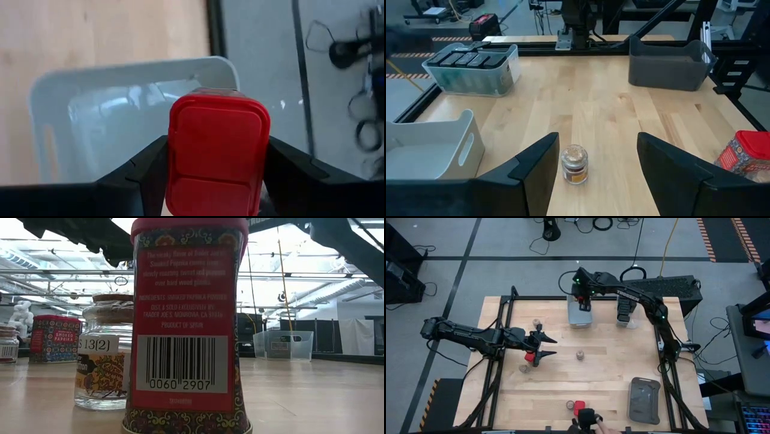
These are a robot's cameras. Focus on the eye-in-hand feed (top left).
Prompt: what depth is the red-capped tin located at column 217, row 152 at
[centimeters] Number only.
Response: 9.0

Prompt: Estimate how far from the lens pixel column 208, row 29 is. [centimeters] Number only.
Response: 29.8

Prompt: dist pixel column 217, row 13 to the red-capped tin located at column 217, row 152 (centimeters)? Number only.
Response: 26.3

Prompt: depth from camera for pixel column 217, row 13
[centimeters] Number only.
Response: 29.4

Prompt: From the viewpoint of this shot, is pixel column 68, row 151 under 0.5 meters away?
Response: Yep.

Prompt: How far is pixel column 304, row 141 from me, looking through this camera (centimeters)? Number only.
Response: 147.5

